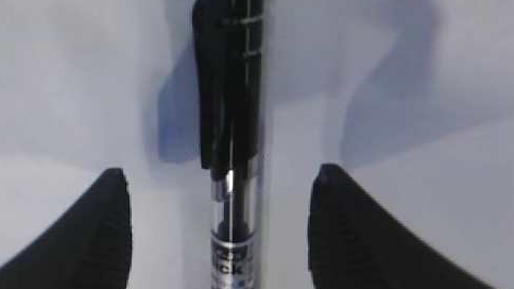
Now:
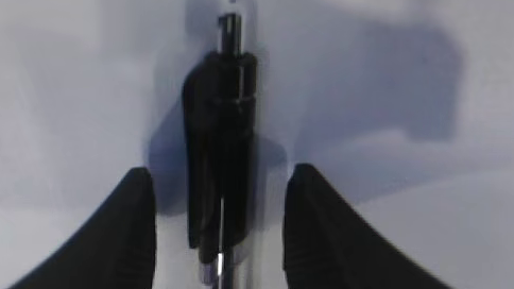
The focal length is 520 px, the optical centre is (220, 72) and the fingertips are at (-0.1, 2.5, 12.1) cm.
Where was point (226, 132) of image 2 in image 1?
[235, 51]
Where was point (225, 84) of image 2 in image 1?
[233, 6]
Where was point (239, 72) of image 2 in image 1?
out of view
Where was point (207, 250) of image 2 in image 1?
[218, 169]
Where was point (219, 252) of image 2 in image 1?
[230, 169]
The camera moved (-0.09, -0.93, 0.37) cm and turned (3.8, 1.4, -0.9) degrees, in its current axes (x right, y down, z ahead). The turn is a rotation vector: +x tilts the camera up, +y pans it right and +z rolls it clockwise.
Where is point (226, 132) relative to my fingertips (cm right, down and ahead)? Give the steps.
Match in image 1: (235, 51)
Lens distortion: small
Corrected for the turn = (235, 51) rotated by (-3.8, -1.4, 0.9) degrees = (222, 86)
Disparity in y = 86 - 132 = -46 px
Pixels from centre = 86 - 72 = 14 px
Depth = (focal length * move down - pixels from centre * move ahead) / disparity = (520 * (-0.93) - 14 * 0.37) / (-46) = (-483.6 - 5.18) / (-46) = -488.78 / (-46) = 10.6 cm
Right of the camera = (x - centre x) * depth / focal length = (226 - 220) * 10.6 / 520 = 0.1 cm
Down from the camera = (y - centre y) * depth / focal length = (132 - 72) * 10.6 / 520 = 1.2 cm
Offset = (right, down, depth) - fingertips = (0.1, 1.2, 10.6) - (-0.1, 2.5, 12.1) = (0.2, -1.3, -1.5) cm
Between the fingers? no
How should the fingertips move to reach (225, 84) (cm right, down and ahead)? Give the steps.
Match in image 1: (233, 6)
Lens distortion: small
Corrected for the turn = (233, 6) rotated by (-3.8, -1.4, 0.9) degrees = (221, 41)
Disparity in y = 41 - 84 = -43 px
Pixels from centre = 41 - 72 = -31 px
Depth = (focal length * move down - pixels from centre * move ahead) / disparity = (520 * (-0.93) - (-31) * 0.37) / (-43) = (-483.6 - (-11.47)) / (-43) = -472.13 / (-43) = 11.0 cm
Right of the camera = (x - centre x) * depth / focal length = (225 - 220) * 11.0 / 520 = 0.1 cm
Down from the camera = (y - centre y) * depth / focal length = (84 - 72) * 11.0 / 520 = 0.3 cm
Offset = (right, down, depth) - fingertips = (0.1, 0.3, 11.0) - (-0.1, 2.5, 12.1) = (0.2, -2.2, -1.1) cm
Between the fingers? no
